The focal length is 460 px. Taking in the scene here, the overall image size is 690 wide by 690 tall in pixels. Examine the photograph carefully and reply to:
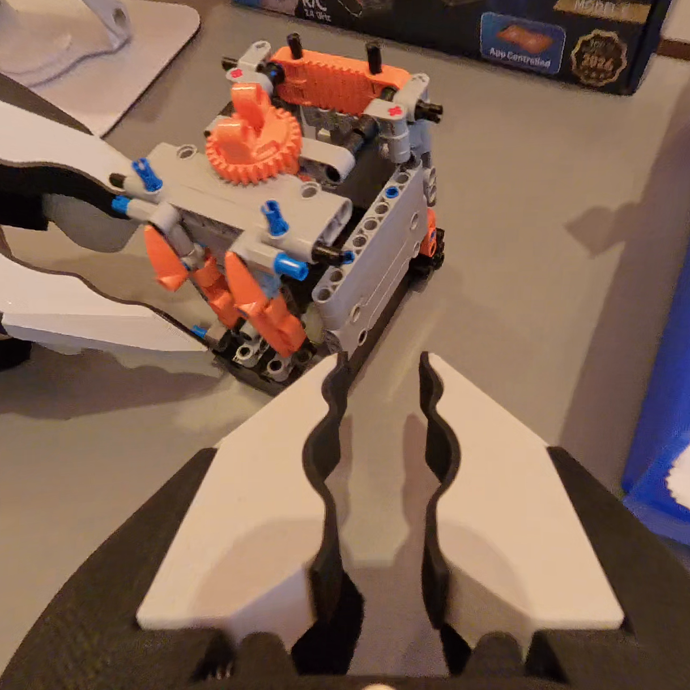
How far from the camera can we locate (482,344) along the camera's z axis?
21.2cm

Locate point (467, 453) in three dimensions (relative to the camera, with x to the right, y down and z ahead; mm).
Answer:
(26, 23, 88)

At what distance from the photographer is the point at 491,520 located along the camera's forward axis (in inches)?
2.84

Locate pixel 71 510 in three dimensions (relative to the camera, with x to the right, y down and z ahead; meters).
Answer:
(-0.122, 0.078, 0.211)

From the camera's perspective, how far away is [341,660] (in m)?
0.156

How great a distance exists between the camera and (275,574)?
65mm

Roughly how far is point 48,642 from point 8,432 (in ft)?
0.728

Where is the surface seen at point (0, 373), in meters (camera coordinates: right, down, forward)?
(-0.180, 0.019, 0.262)

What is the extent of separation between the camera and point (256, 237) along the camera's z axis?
139mm

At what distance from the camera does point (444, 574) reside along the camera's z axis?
65mm

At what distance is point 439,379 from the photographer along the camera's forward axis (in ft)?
0.374

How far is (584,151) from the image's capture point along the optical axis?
26.2 centimetres

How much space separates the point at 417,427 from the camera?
198mm
